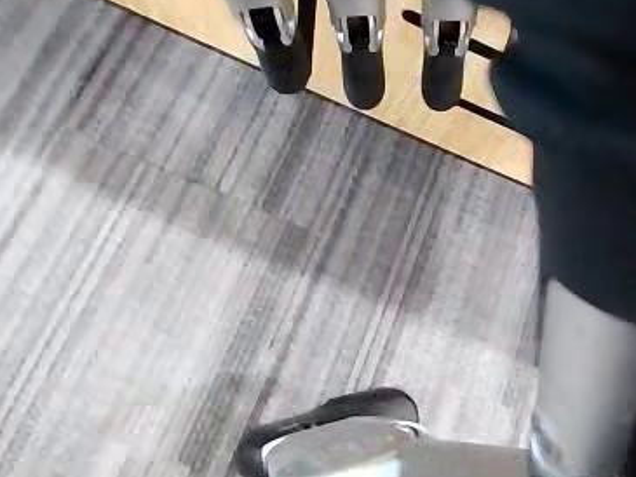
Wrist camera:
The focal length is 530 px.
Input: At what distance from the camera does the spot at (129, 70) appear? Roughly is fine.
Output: 72 cm
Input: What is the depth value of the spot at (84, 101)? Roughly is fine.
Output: 71 cm
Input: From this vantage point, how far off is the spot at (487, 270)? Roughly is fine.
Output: 67 cm
